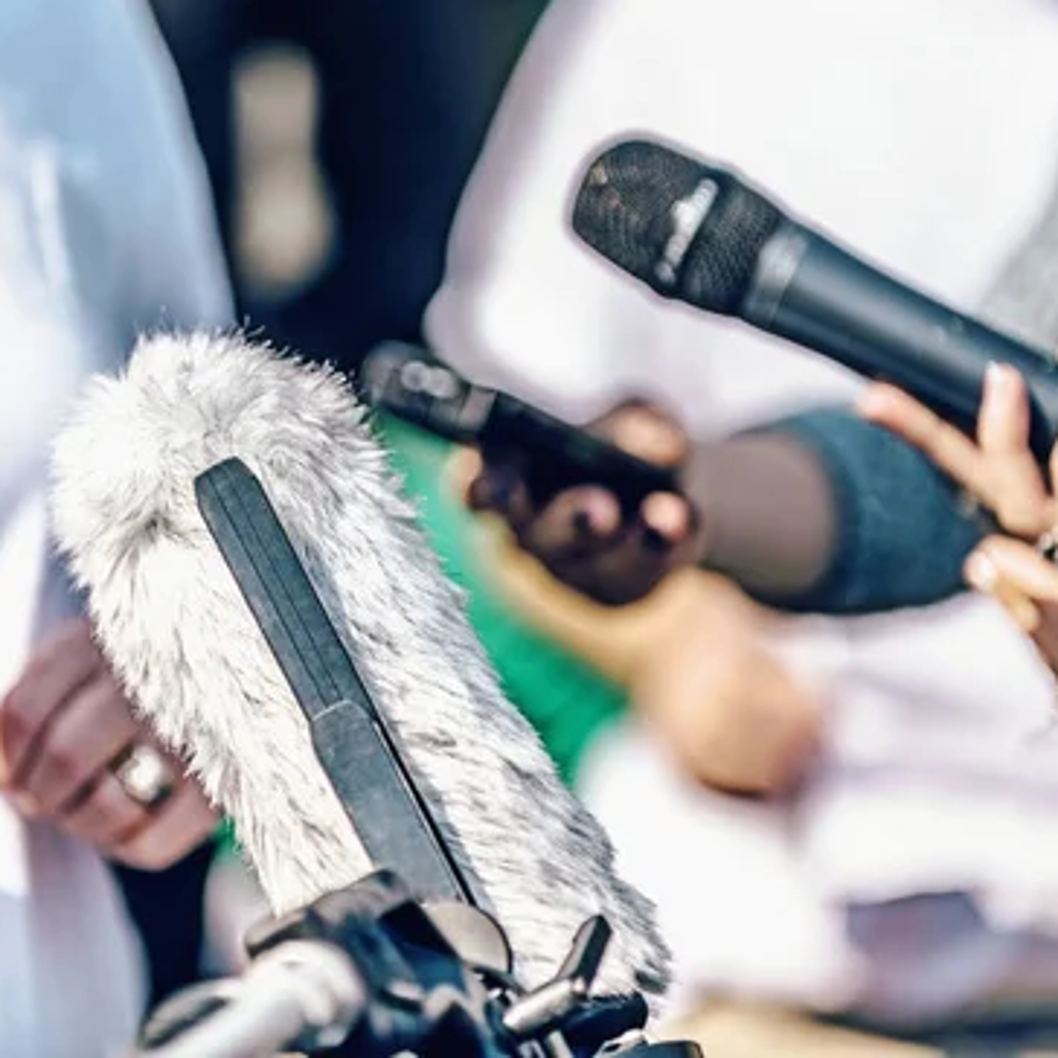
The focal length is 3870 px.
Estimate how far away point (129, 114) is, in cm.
154.6
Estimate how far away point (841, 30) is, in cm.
166.6
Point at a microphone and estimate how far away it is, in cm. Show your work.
Pixel: (373, 626)
Edges: (100, 382), (646, 998)
Apparent size = sqrt((646 - 100)^2 + (998 - 382)^2) = 823 px
True size ≈ 24.5 cm
Depth = focal length * true size / apparent size = 3870 * 24.5 / 823 = 115.2 cm
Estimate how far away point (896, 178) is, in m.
1.648
